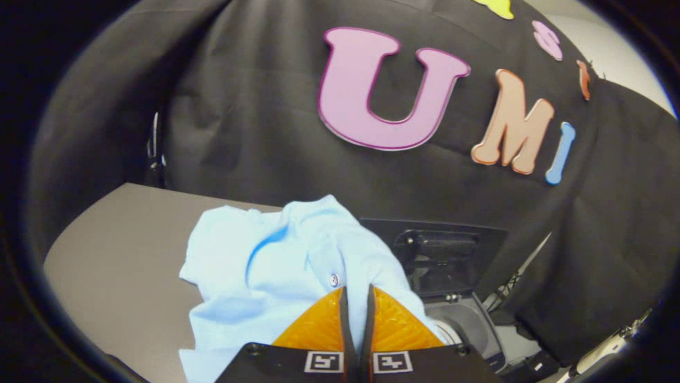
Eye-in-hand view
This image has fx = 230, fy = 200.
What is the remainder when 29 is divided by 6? The remainder is 5
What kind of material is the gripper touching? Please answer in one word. Fabric
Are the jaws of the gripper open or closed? Nearly closed
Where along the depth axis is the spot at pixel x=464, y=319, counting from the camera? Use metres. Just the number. 0.404
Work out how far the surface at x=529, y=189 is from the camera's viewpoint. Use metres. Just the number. 0.561
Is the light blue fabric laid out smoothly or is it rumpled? The light blue fabric is rumpled.
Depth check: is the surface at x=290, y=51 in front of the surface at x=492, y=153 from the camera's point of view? Yes.
